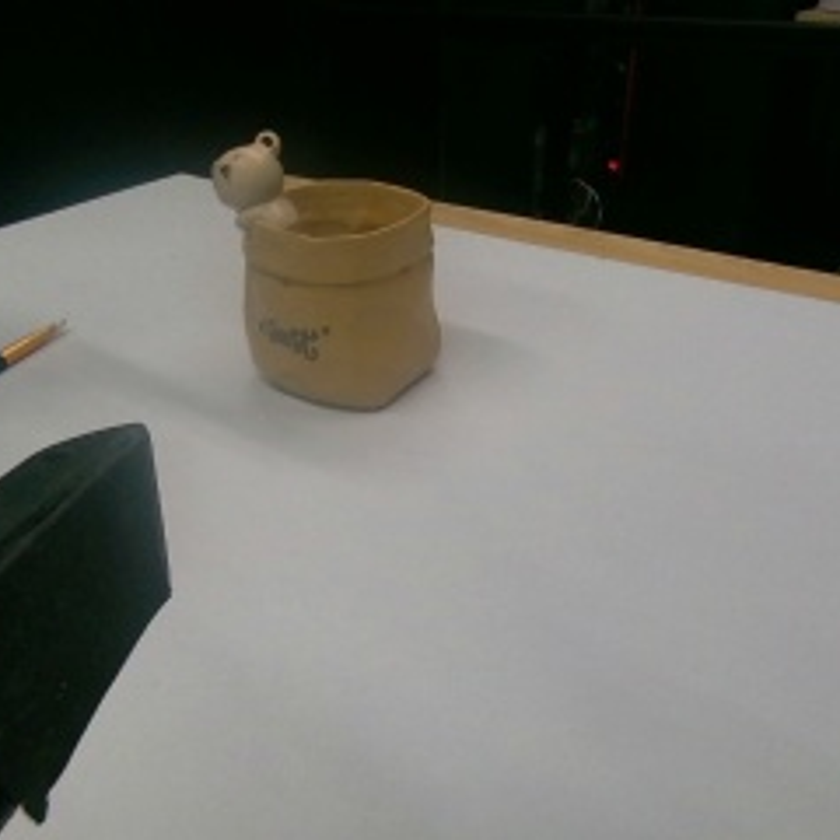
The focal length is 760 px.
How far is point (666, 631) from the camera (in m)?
0.215
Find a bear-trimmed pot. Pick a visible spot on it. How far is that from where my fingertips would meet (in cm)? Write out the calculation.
Where the fingertips would meet: pixel (524, 464), depth ≈ 11.2 cm
Bear-trimmed pot: pixel (337, 299), depth ≈ 29.0 cm
Forward = object depth - fingertip depth = 29.0 - 11.2 = 17.8 cm
Right of the fingertips ≈ -5.7 cm
Down from the fingertips ≈ -5.2 cm
Distance = √(forward² + right² + down²) = √(17.8² + (-5.7)² + (-5.2)²) = 19.4 cm
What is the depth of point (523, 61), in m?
1.504
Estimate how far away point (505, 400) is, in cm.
32.6
